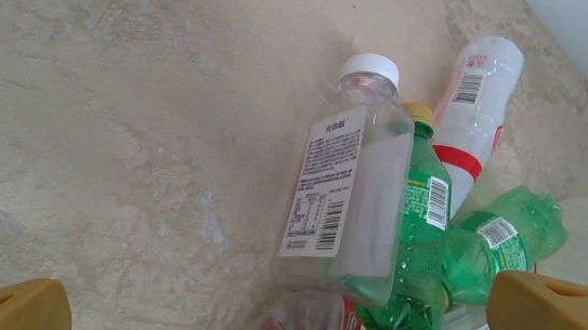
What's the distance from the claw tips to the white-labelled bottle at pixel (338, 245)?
129 mm.
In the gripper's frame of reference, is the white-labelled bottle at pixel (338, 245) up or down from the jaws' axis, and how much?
Down by 71 mm.
